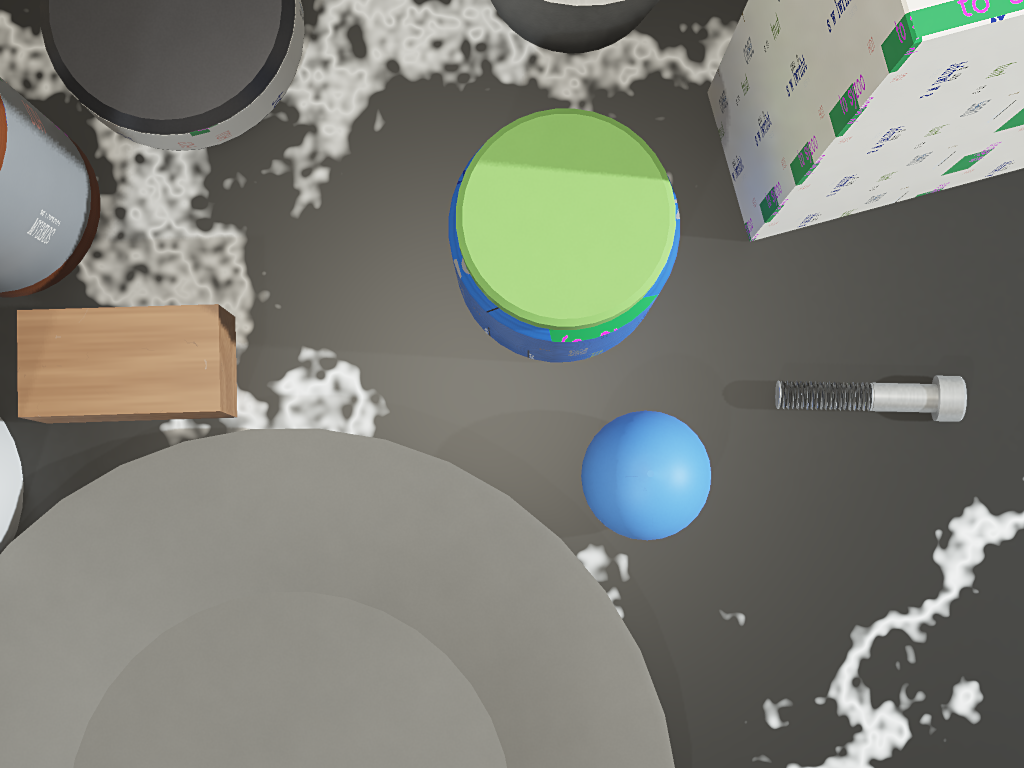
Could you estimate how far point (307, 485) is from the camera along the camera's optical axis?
62.2 cm

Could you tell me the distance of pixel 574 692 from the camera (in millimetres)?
618

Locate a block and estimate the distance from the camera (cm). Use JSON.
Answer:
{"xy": [126, 363], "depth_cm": 60.2}

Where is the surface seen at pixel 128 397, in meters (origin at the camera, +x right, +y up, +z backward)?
(-0.124, -0.004, -0.601)

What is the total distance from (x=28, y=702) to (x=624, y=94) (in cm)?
28.9

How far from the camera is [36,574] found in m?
0.62

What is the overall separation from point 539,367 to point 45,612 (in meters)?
0.18

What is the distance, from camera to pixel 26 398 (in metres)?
0.60

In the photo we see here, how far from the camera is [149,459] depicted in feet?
2.03

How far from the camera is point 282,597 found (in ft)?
2.06

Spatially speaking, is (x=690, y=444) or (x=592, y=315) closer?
(x=592, y=315)

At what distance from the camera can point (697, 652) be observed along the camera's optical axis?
2.071 ft

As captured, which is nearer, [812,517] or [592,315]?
[592,315]

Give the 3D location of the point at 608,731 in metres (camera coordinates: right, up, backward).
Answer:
(0.032, -0.115, -0.616)

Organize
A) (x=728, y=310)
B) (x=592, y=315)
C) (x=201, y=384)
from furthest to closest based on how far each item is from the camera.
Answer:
(x=728, y=310) → (x=201, y=384) → (x=592, y=315)

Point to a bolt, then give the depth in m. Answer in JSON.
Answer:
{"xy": [879, 397], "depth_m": 0.625}

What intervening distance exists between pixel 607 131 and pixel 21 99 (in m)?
0.18

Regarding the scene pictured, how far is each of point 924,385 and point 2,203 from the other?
30.5 cm

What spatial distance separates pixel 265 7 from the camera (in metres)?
0.61
